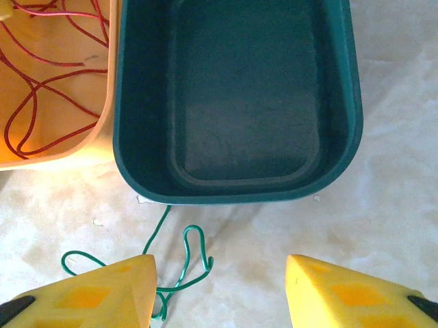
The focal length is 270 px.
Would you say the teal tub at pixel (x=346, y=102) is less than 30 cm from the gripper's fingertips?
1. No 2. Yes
2

